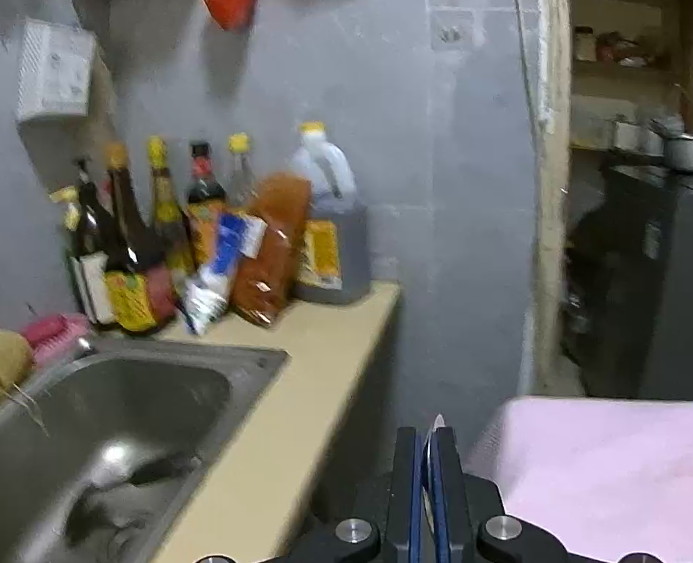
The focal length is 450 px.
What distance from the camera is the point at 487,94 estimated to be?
571mm

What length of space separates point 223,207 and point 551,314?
0.547 m

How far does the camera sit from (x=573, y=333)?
1581mm

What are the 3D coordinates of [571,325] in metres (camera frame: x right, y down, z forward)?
(0.860, 0.159, 1.579)

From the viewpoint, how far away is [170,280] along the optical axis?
0.626 m

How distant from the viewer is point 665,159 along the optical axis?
3.658ft

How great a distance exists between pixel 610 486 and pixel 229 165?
672mm

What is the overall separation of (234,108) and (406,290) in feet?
1.331

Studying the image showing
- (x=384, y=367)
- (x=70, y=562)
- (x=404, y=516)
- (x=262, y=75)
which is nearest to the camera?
(x=404, y=516)

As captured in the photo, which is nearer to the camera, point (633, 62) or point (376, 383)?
point (376, 383)

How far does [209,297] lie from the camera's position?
1.981 ft

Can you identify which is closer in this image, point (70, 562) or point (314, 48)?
point (70, 562)

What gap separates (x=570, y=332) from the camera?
1.594 meters

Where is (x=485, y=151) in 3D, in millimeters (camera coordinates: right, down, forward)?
(189, -187, 600)

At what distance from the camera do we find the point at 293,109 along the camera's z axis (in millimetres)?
652

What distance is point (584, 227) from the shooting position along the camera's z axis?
1.485 m

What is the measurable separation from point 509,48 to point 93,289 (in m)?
0.676

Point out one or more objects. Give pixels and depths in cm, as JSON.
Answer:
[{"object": "sink", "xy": [83, 394], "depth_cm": 55.1}]
